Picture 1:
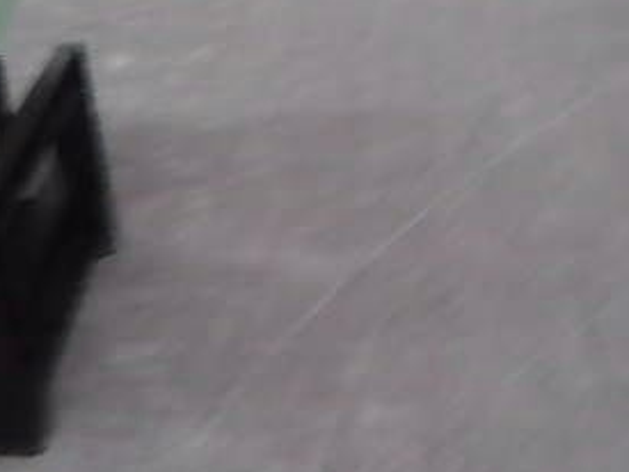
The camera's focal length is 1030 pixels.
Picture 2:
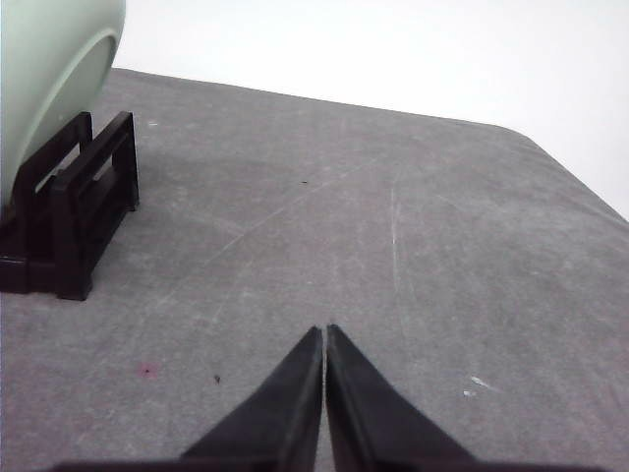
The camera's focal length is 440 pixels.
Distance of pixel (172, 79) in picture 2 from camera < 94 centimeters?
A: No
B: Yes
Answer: B
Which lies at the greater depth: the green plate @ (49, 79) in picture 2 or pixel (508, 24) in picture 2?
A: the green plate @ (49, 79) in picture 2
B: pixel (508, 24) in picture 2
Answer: B
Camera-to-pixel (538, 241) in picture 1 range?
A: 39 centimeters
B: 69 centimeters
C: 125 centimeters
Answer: A
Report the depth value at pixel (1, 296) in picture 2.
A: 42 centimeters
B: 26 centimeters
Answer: B
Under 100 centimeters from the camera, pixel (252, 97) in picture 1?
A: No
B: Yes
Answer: B
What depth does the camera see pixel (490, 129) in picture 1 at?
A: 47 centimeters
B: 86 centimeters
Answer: A
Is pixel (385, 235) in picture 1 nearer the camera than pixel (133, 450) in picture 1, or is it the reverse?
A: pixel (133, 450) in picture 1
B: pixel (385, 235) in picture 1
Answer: A
